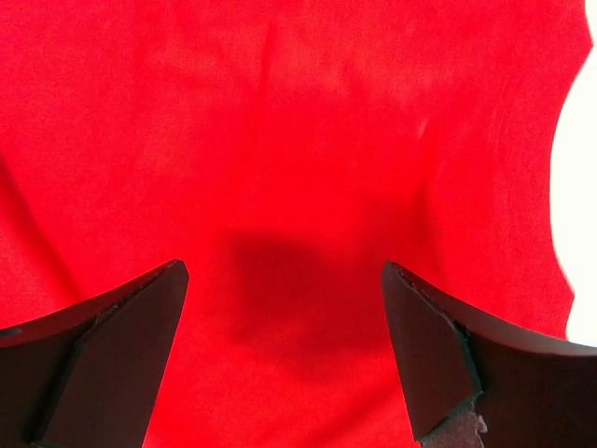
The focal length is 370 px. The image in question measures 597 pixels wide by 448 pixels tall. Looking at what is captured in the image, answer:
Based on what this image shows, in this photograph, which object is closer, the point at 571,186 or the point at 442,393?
the point at 442,393

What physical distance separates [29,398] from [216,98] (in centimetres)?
15.6

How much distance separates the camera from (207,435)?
0.787 feet

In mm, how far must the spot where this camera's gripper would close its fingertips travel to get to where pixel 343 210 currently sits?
62

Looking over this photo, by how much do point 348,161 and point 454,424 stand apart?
0.133 m

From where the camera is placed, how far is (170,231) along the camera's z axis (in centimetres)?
20.6

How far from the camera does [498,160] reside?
0.600 feet

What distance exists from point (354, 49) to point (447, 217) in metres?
0.096

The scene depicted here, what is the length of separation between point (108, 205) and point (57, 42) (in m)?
0.087

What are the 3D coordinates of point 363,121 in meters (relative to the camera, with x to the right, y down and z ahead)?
(0.032, -0.054, 0.183)

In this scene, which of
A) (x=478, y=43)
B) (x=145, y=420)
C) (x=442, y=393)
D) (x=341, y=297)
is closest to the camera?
(x=442, y=393)

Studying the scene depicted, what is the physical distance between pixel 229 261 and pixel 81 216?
0.089 metres

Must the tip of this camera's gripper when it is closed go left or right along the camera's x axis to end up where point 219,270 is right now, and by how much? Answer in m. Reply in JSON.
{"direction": "left", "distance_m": 0.039}

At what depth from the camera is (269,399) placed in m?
0.229

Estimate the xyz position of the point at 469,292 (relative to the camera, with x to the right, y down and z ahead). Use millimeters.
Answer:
(93, 34, 199)

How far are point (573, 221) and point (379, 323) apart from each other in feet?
0.370

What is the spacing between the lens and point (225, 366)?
0.226m

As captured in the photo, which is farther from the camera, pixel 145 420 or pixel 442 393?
pixel 145 420

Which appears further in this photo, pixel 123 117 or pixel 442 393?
pixel 123 117

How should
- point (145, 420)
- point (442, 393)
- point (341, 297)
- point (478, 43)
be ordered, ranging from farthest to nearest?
point (341, 297)
point (478, 43)
point (145, 420)
point (442, 393)

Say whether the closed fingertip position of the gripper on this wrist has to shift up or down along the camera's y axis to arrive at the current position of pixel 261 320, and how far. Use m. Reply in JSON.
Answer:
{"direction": "down", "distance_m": 0.037}

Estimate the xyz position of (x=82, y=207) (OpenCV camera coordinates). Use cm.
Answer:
(-12.4, -1.3, 20.7)

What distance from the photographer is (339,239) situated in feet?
0.658

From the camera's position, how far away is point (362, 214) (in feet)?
0.642

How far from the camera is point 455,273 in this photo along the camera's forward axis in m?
0.198

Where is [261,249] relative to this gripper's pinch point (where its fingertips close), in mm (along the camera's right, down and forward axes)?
(-14, -5, 55)

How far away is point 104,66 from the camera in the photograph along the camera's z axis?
0.613 ft
